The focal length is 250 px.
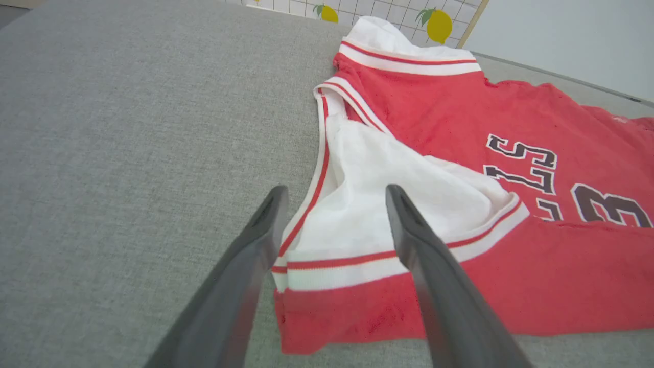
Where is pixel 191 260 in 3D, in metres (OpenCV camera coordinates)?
(-0.072, 0.046, 0.132)

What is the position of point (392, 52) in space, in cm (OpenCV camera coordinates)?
(6.3, -11.6, 23.4)

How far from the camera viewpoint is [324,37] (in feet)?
0.923

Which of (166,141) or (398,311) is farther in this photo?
(166,141)

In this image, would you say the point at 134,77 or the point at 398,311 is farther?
the point at 134,77

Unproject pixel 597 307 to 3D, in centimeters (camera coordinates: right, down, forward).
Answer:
(17.6, 8.7, 15.0)

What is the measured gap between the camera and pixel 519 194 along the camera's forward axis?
18.4 cm

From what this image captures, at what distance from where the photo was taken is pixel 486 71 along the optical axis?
0.991 feet

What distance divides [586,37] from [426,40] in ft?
2.200

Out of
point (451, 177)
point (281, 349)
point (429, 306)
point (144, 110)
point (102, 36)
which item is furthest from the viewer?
point (102, 36)

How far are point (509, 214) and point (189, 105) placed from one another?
23.3 cm

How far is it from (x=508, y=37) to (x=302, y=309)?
47.45 inches

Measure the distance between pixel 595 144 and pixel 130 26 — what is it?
49.3 cm

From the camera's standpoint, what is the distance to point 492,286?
0.144 meters

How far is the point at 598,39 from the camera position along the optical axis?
0.868 meters

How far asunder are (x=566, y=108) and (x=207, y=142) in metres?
0.353

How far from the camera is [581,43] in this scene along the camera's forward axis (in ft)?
2.919

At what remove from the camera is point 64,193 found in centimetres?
14.0

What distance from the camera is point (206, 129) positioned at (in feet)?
0.580

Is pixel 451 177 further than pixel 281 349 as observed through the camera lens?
Yes

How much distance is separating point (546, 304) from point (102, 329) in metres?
0.244

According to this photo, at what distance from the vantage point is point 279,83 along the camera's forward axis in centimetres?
21.5

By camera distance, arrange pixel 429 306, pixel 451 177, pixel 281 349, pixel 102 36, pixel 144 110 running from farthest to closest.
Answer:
1. pixel 102 36
2. pixel 144 110
3. pixel 451 177
4. pixel 281 349
5. pixel 429 306
